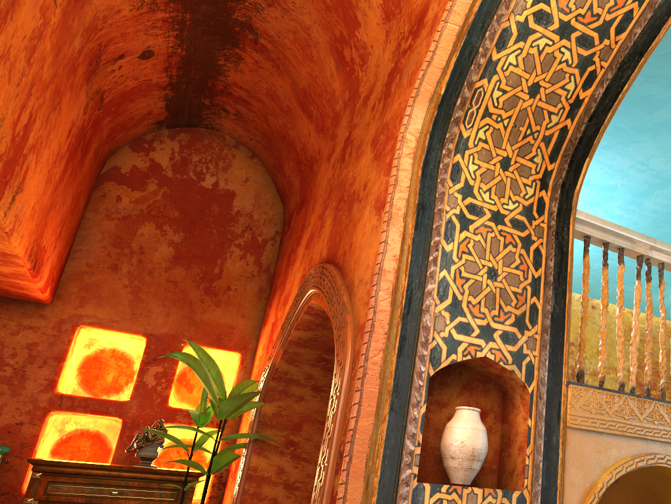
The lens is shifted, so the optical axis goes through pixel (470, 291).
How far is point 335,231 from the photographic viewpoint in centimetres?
434

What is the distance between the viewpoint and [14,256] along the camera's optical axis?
429 centimetres

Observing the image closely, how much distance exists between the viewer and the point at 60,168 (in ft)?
15.3

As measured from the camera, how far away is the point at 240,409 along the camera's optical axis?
529 centimetres

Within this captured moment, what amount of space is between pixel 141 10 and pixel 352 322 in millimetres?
3539

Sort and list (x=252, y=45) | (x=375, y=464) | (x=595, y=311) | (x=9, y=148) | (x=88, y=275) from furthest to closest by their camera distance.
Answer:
1. (x=595, y=311)
2. (x=88, y=275)
3. (x=252, y=45)
4. (x=9, y=148)
5. (x=375, y=464)

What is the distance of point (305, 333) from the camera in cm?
494

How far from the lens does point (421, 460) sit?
117 inches

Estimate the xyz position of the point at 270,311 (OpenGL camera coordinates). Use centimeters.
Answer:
(-227, -22, -635)

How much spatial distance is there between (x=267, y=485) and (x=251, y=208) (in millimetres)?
3471

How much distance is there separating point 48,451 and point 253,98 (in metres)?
4.40

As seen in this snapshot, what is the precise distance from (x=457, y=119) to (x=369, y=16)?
1778 millimetres

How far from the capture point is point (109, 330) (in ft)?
19.5

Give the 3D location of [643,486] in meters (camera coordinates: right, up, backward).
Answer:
(1.26, -1.39, -3.99)

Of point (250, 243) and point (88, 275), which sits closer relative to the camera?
point (88, 275)

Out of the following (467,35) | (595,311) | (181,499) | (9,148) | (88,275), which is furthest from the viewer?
(595,311)

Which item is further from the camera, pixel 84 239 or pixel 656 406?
pixel 84 239

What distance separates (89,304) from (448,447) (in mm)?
5011

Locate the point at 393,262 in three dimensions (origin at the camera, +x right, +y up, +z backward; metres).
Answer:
(-0.39, 0.15, -2.86)

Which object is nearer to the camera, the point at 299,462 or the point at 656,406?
the point at 656,406

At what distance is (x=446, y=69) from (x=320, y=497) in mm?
2365

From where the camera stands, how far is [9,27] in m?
2.96

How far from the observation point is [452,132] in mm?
3167
